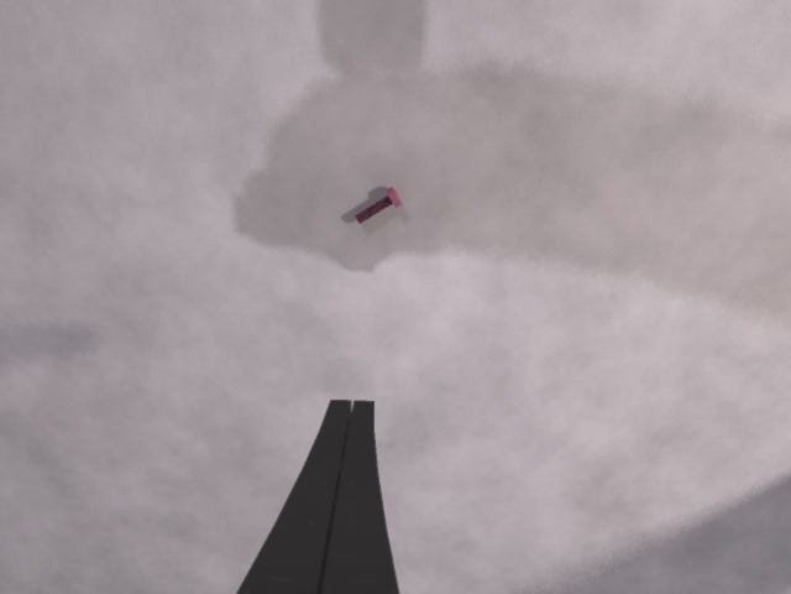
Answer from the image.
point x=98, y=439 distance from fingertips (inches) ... 10.6
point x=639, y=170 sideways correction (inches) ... 6.0 right
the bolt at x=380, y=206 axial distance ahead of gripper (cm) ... 11.4
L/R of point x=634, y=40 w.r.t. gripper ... right
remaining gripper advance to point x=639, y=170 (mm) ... 117
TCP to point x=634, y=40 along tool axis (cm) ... 11.6
